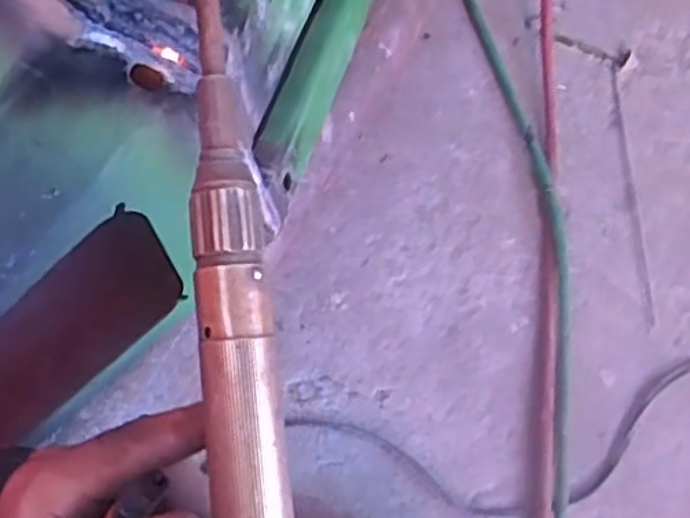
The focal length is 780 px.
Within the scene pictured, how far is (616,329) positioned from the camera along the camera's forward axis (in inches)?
36.07

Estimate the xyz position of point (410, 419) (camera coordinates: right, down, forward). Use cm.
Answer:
(6.4, 16.7, 84.1)

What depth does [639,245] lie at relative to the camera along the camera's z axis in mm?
949

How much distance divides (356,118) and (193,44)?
28.0 centimetres

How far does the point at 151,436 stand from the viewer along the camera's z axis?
0.274m

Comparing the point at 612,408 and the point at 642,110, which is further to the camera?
the point at 642,110

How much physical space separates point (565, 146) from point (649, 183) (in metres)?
0.102

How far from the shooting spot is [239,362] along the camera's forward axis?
25.8cm

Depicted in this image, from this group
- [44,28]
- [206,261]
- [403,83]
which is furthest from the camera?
[403,83]

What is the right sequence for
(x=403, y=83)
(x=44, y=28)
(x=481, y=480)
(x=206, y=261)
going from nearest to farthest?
(x=206, y=261) < (x=44, y=28) < (x=481, y=480) < (x=403, y=83)

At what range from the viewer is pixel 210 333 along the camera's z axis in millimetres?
258

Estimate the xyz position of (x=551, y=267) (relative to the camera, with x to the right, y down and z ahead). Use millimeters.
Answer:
(224, 8, 914)

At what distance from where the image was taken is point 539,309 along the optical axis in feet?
2.977

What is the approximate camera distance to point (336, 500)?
0.797 m

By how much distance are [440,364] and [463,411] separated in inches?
2.10

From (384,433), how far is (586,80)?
0.495m

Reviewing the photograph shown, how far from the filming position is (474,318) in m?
0.895

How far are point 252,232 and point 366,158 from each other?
2.198 ft

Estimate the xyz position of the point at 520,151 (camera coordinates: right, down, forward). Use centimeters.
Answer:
(20.0, -12.7, 95.2)

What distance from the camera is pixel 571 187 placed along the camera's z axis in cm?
95.2

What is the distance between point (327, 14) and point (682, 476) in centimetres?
61.3

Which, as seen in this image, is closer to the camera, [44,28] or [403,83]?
[44,28]

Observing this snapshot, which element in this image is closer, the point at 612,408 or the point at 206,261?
the point at 206,261
